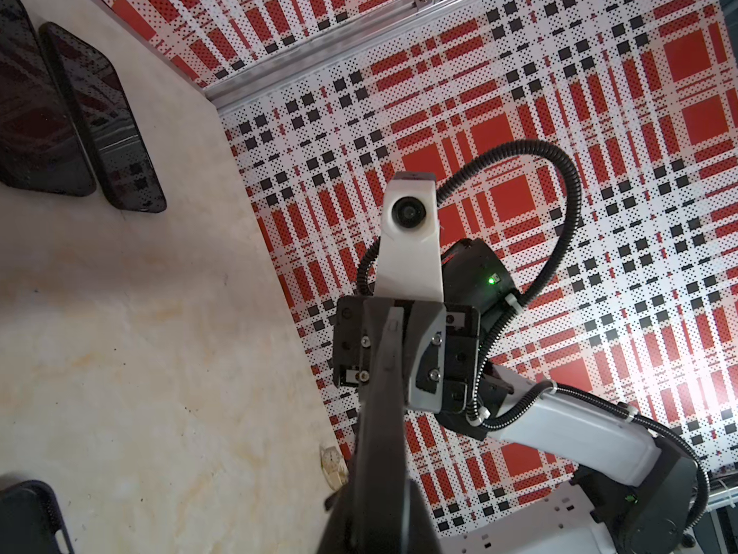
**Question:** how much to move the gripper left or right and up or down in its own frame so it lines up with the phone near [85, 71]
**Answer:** It's 254 mm left and 114 mm up in the gripper's frame.

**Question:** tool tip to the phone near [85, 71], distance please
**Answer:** It measures 415 mm.

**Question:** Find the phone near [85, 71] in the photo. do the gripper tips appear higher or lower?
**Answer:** In the photo, the gripper tips appear lower than the phone near [85, 71].

